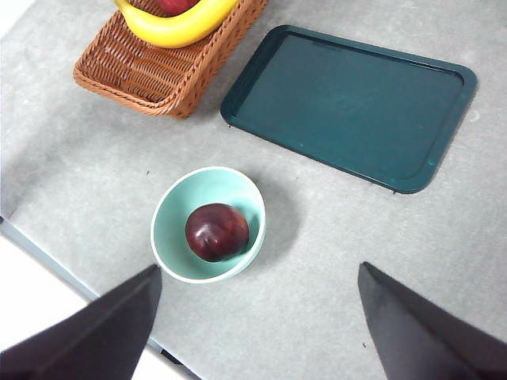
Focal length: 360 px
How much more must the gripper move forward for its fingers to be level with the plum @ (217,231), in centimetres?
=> That'd be 19.9 cm.
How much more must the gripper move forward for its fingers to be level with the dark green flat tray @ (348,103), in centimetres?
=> That'd be 32.3 cm.
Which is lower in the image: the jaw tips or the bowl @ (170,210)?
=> The jaw tips are lower in the image.
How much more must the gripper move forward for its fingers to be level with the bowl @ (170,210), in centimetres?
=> That'd be 24.3 cm.
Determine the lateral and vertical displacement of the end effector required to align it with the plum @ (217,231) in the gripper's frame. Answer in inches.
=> Move the gripper 1.6 in left and 3.5 in down.
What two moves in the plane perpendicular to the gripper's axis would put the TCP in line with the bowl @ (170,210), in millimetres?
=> In the gripper's frame, pointing the fingers straight at the bowl @ (170,210) calls for a shift of 95 mm left and 87 mm down.
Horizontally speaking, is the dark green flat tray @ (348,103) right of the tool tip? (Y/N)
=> Y
